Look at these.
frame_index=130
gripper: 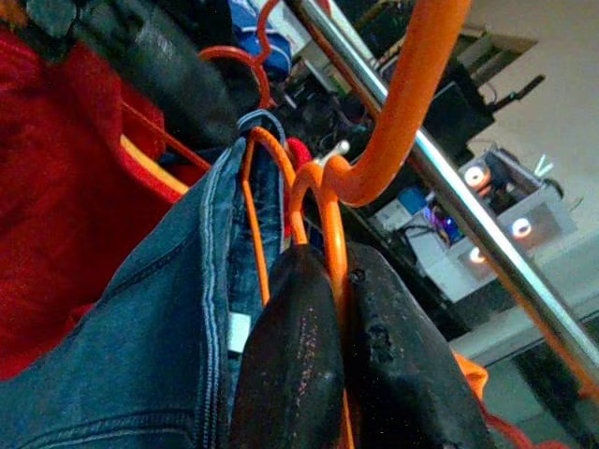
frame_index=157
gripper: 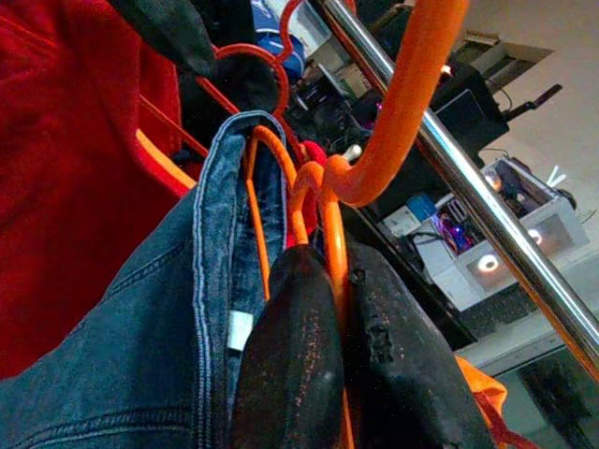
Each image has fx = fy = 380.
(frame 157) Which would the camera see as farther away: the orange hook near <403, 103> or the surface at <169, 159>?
surface at <169, 159>
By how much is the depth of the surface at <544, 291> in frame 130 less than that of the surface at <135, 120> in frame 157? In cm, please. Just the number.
7.2
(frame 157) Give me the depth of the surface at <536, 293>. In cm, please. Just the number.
23.0
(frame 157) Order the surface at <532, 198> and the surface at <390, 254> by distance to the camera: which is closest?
surface at <390, 254>
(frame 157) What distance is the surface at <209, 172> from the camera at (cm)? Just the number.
16.3
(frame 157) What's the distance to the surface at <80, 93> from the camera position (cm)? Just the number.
28.9
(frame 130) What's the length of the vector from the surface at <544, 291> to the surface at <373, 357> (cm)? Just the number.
22.4
